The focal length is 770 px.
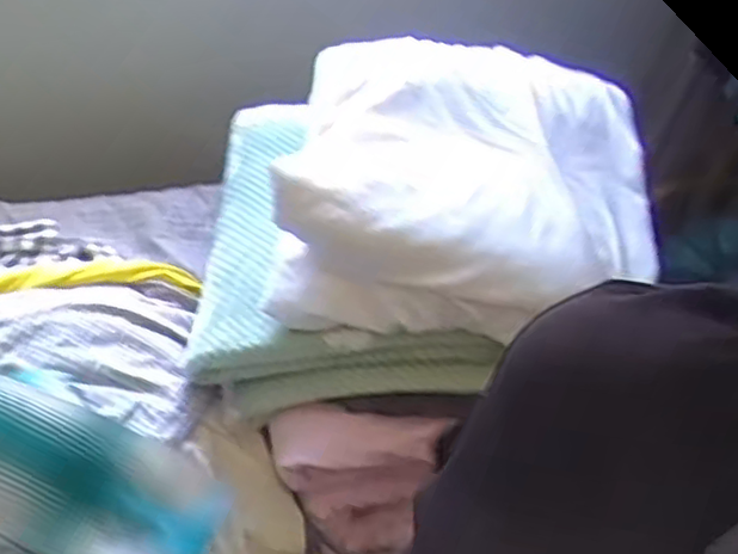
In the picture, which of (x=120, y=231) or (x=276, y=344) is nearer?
(x=276, y=344)

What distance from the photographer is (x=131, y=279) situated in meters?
1.023

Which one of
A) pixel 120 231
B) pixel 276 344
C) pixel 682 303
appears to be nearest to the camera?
pixel 682 303

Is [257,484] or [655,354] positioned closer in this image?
[655,354]

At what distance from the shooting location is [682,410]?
331 millimetres

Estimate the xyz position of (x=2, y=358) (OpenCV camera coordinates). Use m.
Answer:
(-0.431, 0.096, 0.908)

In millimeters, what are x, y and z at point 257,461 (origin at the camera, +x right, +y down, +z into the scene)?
(-141, 233, 975)

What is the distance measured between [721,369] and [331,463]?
0.638m

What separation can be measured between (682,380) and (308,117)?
35.80 inches

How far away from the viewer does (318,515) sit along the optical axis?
0.972 m

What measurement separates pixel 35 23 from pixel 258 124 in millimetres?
591

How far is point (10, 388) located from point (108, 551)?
210mm

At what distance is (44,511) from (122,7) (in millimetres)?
905

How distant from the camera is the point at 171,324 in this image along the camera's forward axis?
995mm

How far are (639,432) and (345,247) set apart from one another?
547 mm

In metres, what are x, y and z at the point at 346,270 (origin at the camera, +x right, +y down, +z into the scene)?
(-0.025, -0.007, 0.877)

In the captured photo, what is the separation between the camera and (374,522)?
986 mm

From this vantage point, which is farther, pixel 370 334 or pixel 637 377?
pixel 370 334

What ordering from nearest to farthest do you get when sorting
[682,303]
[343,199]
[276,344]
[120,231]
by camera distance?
[682,303]
[343,199]
[276,344]
[120,231]

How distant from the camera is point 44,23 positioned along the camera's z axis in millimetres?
1401

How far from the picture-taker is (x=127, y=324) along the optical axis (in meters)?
0.960

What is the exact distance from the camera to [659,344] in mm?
314

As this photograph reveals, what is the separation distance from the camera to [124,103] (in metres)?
1.650
